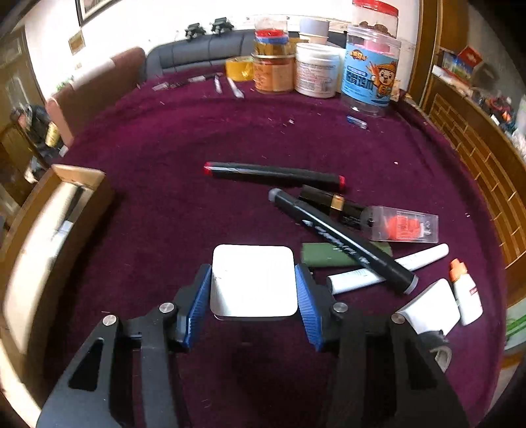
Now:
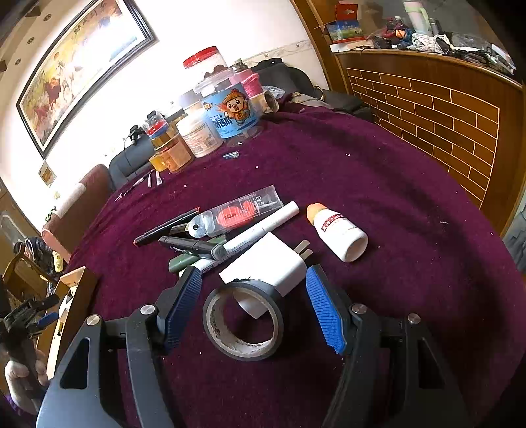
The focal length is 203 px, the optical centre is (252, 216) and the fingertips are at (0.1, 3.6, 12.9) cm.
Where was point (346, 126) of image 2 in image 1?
[474, 185]
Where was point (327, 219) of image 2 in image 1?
[472, 288]
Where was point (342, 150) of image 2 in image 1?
[465, 206]
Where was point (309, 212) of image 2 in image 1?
[456, 269]
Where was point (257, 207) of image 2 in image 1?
[421, 232]
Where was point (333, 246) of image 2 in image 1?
[467, 314]
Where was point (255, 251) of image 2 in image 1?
[437, 296]
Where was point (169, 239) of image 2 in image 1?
[305, 207]
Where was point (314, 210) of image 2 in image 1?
[460, 269]
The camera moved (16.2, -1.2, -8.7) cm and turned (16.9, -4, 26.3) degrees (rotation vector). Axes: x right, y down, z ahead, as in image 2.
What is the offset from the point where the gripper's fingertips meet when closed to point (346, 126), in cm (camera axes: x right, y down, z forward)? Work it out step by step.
In image 1: (474, 185)
Lens distortion: too large to triangulate
Estimated depth: about 24.6 cm
Right of the camera: about 13.4 cm
Down from the camera: about -12.8 cm
Offset = (right, down, depth) - fingertips = (13.4, -12.8, 24.6) - (0.1, 3.6, 12.9) = (13.3, -16.4, 11.7) cm
Between the fingers? no
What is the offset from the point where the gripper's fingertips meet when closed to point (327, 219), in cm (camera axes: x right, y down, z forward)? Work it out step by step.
In image 1: (472, 288)
Lens distortion: too large to triangulate
Estimated depth: about 15.4 cm
Right of the camera: about 6.0 cm
Down from the camera: about 0.3 cm
Offset = (right, down, depth) - fingertips = (6.0, 0.3, 15.4) - (0.1, 3.6, 12.9) = (5.9, -3.3, 2.5) cm
Between the fingers? no
